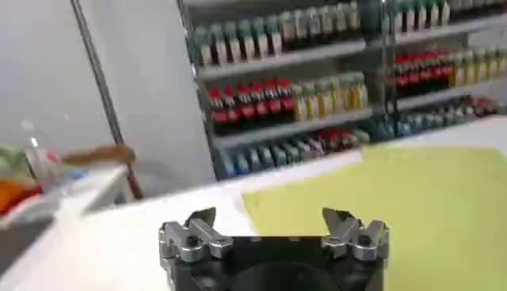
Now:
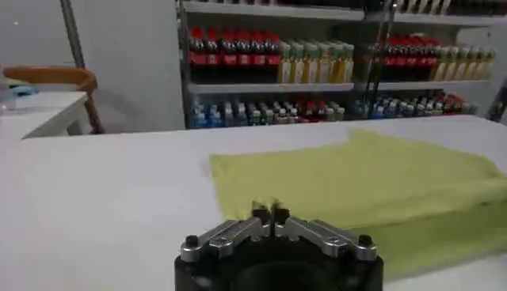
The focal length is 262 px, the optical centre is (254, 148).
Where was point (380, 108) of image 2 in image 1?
[406, 126]
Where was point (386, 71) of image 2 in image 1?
[402, 89]
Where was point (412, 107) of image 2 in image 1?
[440, 119]
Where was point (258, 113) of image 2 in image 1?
[284, 154]
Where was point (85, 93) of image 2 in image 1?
[125, 166]
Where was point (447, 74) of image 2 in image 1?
[468, 79]
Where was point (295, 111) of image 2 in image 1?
[319, 145]
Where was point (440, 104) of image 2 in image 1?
[470, 110]
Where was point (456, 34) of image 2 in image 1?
[467, 39]
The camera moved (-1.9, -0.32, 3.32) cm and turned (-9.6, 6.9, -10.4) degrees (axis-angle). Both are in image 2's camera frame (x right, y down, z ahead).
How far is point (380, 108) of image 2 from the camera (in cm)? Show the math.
In image 1: (406, 126)
Lens distortion: small
Without the rotation = (406, 126) rotated by (9.6, -6.9, 10.4) degrees = (374, 108)
Parallax in x = 374 - 380 = -6 px, too small to triangulate
Depth by eye ≈ 158.5 cm
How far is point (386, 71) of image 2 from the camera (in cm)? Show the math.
In image 1: (402, 89)
Lens distortion: small
Without the rotation = (402, 89) rotated by (9.6, -6.9, 10.4) degrees = (380, 71)
Parallax in x = 380 - 386 = -6 px, too small to triangulate
Depth by eye ≈ 152.4 cm
